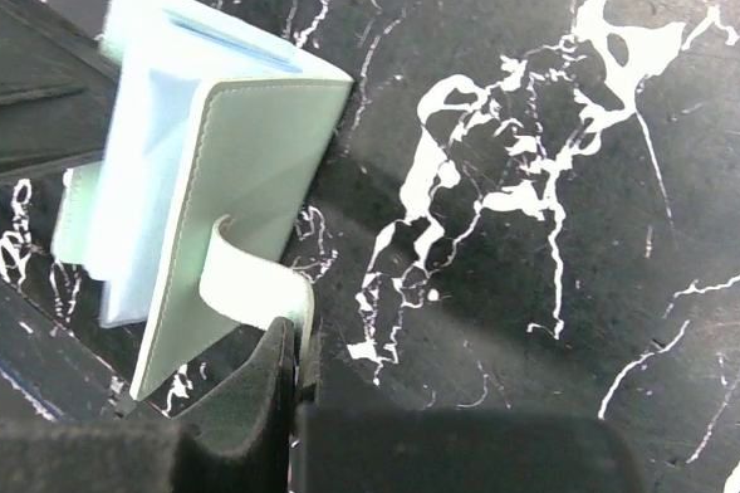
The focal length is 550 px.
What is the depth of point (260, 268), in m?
0.143
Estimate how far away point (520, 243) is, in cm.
17.6
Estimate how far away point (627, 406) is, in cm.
17.5
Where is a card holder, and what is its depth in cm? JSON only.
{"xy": [179, 211], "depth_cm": 14.1}
